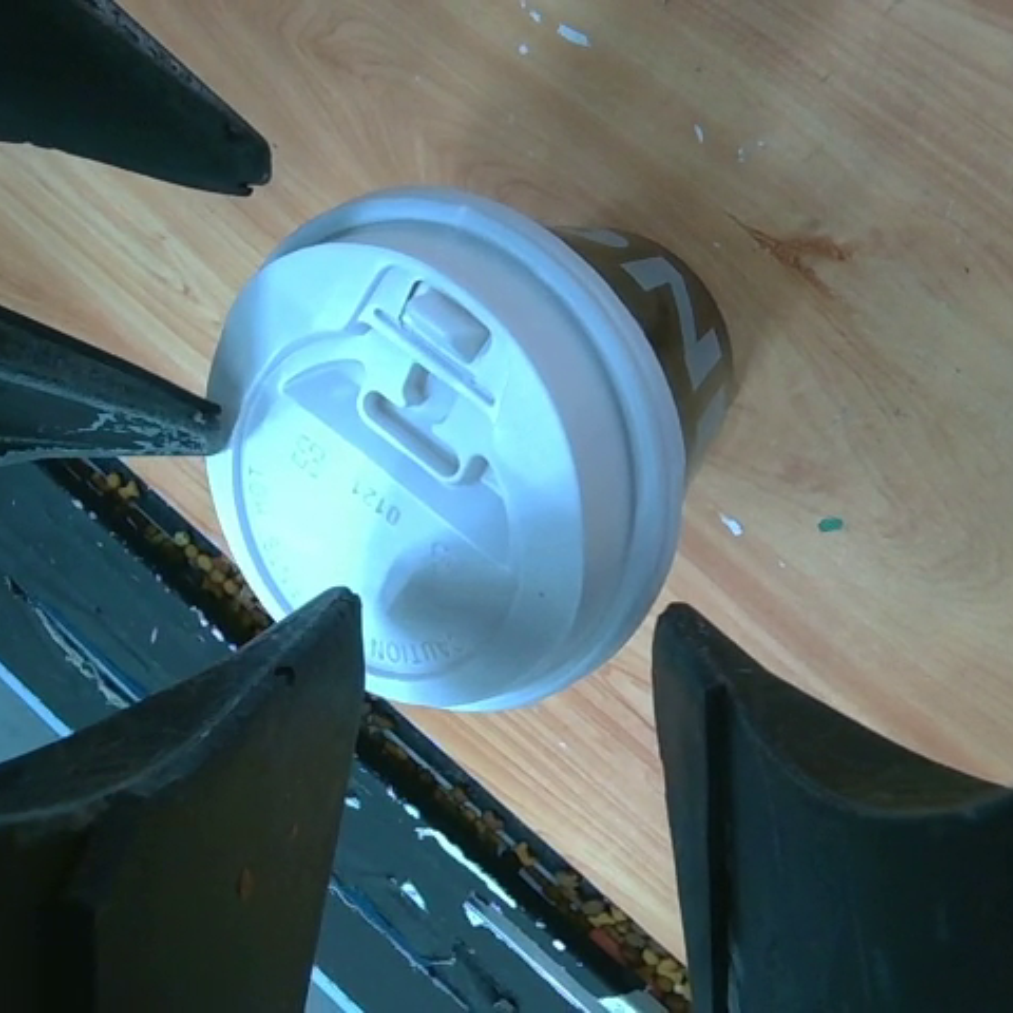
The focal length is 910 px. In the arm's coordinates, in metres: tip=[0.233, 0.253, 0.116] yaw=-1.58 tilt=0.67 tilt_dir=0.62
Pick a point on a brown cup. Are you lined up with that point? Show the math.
Brown cup: at (646, 275)
Going straight down, the gripper lands at: (505, 610)
Gap right in the picture: about 0.000 m
Gap up in the picture: about 0.046 m
Picture right, in the arm's axes = (cos(yaw), sin(yaw)) = (cos(-1.58), sin(-1.58)) = (-0.009, -1.000)
Picture up, in the arm's axes = (-sin(yaw), cos(yaw)) = (1.000, -0.009)
Move = gap right * picture right + gap up * picture up = 0.000 * (-0.009, -1.000) + 0.046 * (1.000, -0.009) = (0.046, 0.000) m
Target = tip + move = (0.233, 0.253) + (0.046, 0.000) = (0.279, 0.253) m
Length of the move = sqrt(0.046^2 + 0.000^2) = 0.046 m
Lined up (within 0.02 m)? 0.046 >= 0.02, so no
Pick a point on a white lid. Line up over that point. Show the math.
White lid: at (448, 465)
Going straight down, the gripper lands at: (505, 610)
Gap right in the picture: about -0.006 m
Gap up in the picture: about 0.025 m
Picture right, in the arm's axes = (cos(yaw), sin(yaw)) = (cos(-1.58), sin(-1.58)) = (-0.009, -1.000)
Picture up, in the arm's axes = (-sin(yaw), cos(yaw)) = (1.000, -0.009)
Move = gap right * picture right + gap up * picture up = -0.006 * (-0.009, -1.000) + 0.025 * (1.000, -0.009) = (0.025, 0.006) m
Target = tip + move = (0.233, 0.253) + (0.025, 0.006) = (0.258, 0.259) m
Length of the move = sqrt(0.025^2 + 0.006^2) = 0.026 m
Lined up to begin with (within 0.02 m)? 0.026 >= 0.02, so no
